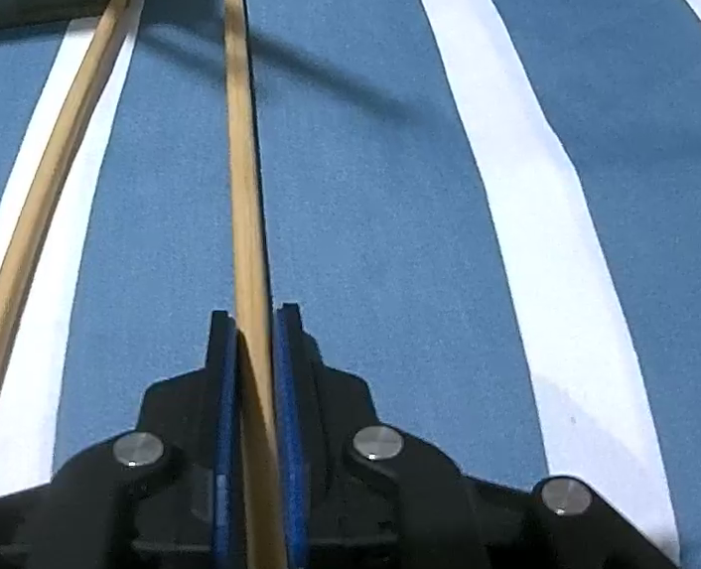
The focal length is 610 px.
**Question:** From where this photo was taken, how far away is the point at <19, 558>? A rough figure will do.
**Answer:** Measured from the camera, the point at <19, 558> is 7cm away.

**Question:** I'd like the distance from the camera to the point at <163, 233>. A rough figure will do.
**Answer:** The camera is separated from the point at <163, 233> by 15cm.

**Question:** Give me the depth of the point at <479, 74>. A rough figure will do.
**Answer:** The camera depth at the point at <479, 74> is 19cm.

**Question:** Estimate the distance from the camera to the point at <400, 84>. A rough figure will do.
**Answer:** Measured from the camera, the point at <400, 84> is 18cm away.

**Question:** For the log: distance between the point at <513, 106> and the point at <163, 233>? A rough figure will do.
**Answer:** Straight-line distance, the point at <513, 106> to the point at <163, 233>: 11cm.

